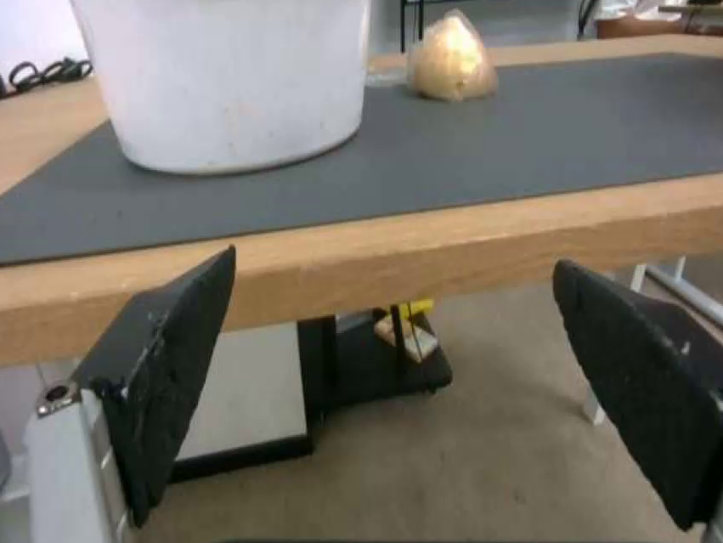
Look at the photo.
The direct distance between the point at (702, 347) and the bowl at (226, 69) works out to 23 centimetres.
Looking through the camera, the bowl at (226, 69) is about 23 centimetres away.
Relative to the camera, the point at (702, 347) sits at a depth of 8 centimetres.
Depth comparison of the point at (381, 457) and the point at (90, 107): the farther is the point at (381, 457).
